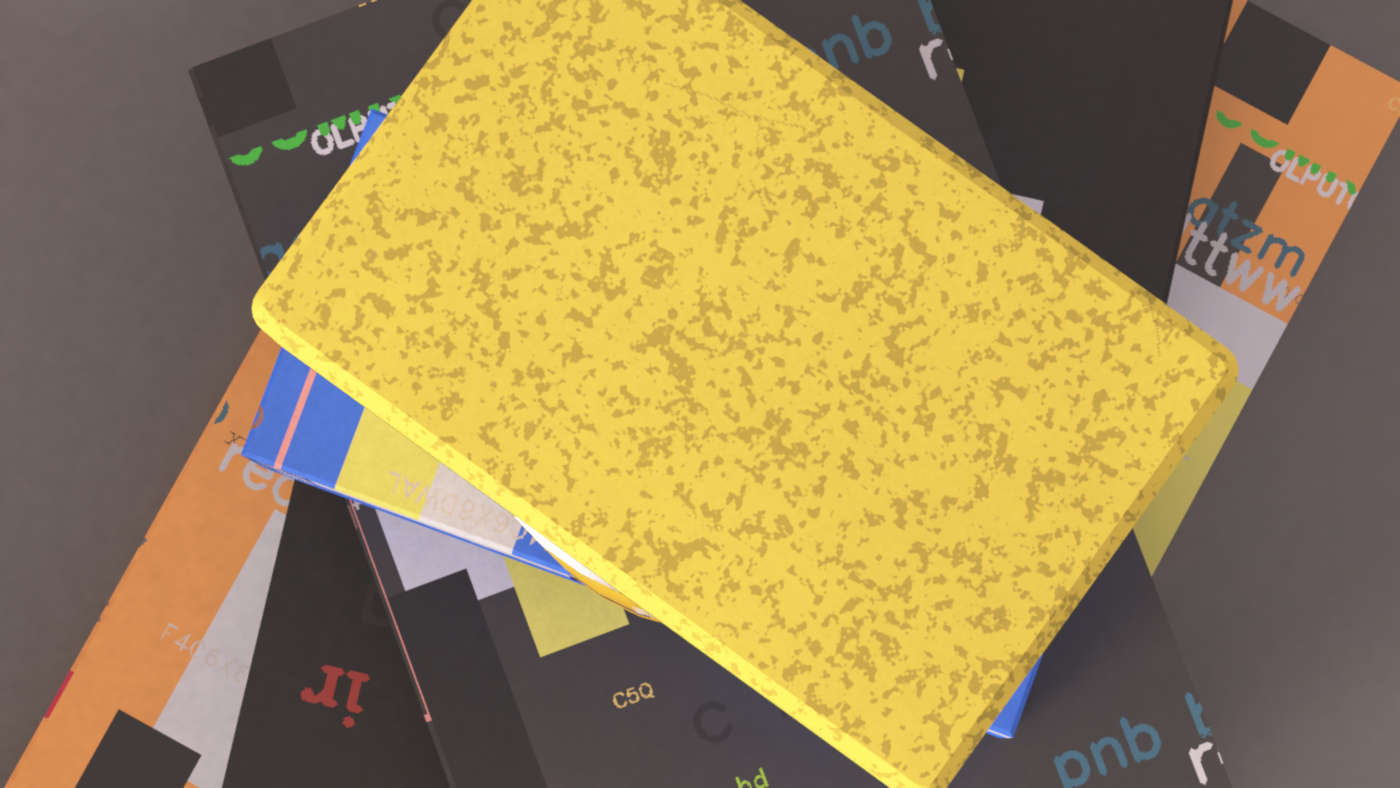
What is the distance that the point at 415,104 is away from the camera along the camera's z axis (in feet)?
1.67

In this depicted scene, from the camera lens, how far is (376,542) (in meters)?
0.68

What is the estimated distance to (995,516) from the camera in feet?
1.66

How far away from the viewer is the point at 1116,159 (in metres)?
0.70

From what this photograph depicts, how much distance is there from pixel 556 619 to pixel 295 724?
5.2 centimetres

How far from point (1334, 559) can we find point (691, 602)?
246mm

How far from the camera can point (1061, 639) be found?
67.7cm

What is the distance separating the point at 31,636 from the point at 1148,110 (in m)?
0.23

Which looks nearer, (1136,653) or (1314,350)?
(1136,653)

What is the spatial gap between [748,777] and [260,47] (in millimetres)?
153

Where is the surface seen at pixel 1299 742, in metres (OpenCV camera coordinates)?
(0.109, 0.064, 0.718)

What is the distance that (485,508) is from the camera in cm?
64.7

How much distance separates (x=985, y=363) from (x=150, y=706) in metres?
0.25

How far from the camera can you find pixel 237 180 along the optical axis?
2.246 feet

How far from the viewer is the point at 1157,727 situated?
675 millimetres

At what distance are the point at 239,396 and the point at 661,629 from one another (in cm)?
9.3

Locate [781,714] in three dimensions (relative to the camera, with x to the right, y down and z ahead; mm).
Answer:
(14, 55, 676)

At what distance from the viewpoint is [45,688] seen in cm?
72.0

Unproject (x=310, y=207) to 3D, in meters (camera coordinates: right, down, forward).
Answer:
(-0.068, -0.032, 0.684)
